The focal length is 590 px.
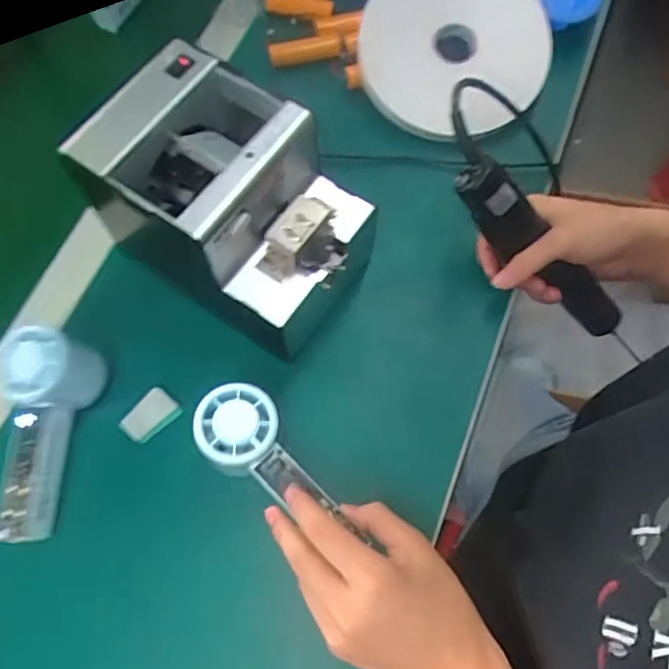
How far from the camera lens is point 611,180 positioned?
150.6 centimetres

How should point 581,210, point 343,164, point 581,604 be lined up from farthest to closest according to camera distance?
point 343,164, point 581,210, point 581,604

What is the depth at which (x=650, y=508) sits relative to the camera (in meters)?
0.288

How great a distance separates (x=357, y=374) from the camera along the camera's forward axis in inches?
19.58

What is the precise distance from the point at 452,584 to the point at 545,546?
8.1 centimetres

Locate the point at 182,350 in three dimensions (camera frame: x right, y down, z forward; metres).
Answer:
(-0.122, 0.013, 0.474)

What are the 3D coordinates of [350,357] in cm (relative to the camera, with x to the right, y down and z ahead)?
(1.4, 2.0, 49.3)

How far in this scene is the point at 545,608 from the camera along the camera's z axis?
367 mm

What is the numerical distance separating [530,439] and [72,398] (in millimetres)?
454

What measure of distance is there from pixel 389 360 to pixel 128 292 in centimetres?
22.1

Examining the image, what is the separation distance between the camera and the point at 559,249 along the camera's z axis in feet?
1.491

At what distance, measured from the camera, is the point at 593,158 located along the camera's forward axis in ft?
4.671

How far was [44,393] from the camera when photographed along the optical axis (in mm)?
430

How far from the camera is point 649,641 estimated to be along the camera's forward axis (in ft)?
0.801

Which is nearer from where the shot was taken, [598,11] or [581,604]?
[581,604]

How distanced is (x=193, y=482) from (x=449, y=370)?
234 millimetres

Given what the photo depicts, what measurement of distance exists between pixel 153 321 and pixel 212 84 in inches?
7.34

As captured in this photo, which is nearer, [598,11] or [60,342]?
[60,342]

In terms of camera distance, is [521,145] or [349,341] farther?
[521,145]

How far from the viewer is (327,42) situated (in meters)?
0.615

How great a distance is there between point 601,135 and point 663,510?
1333mm

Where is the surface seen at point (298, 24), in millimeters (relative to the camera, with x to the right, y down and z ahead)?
(-37, -313, 597)

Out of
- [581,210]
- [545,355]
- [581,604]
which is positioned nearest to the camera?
[581,604]
